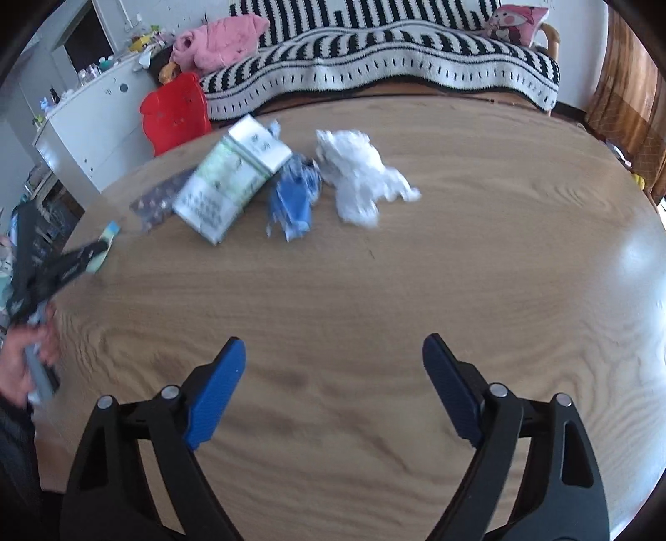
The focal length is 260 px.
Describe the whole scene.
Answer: A wooden table fills most of the view, with a white and green box, a crumpled blue item and a crumpled white item near its far side, and two dark gripper jaws in the foreground. At the left, a hand holds another gripper-like tool over the table. Behind the table are a sofa with a black and white cover, a red chair, a white cabinet and a brown curtain.
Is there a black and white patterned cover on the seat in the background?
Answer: Yes, the seat behind the table has a black and white patterned cover.
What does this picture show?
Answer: It shows a gripper's view over a wooden table with a few small items on it, in a room with a patterned sofa, while a hand at the left holds another gripper-like tool.
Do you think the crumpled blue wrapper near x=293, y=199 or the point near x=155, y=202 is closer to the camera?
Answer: The crumpled blue wrapper is nearer.
